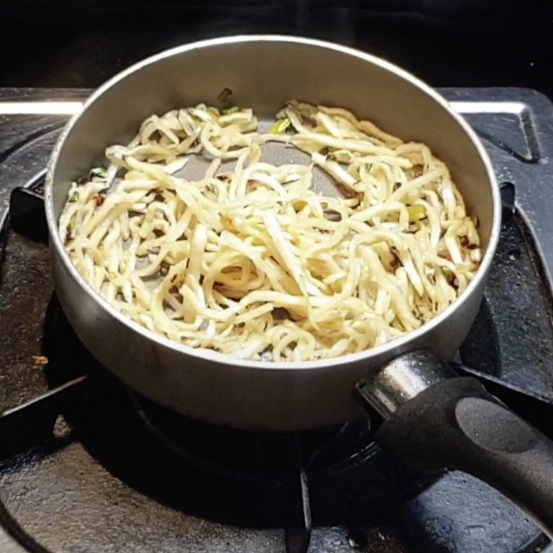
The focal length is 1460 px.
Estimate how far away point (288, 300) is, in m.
0.588
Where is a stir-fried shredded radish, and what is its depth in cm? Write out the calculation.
Location: (270, 235)
Opposite edges: (59, 221), (477, 245)
Apparent size = sqrt((477 - 59)^2 + (245 - 221)^2) = 419 px
Actual size: about 17.8 cm
Depth = focal length * actual size / apparent size = 1460 * 17.8 / 419 = 62.0 cm
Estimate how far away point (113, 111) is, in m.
0.648
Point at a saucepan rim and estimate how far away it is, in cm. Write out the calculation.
Location: (251, 363)
Opposite edges: (48, 190), (497, 228)
Apparent size = sqrt((497 - 48)^2 + (228 - 190)^2) = 451 px
Actual size: about 17.2 cm
Depth = focal length * actual size / apparent size = 1460 * 17.2 / 451 = 55.7 cm
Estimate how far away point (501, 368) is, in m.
0.621
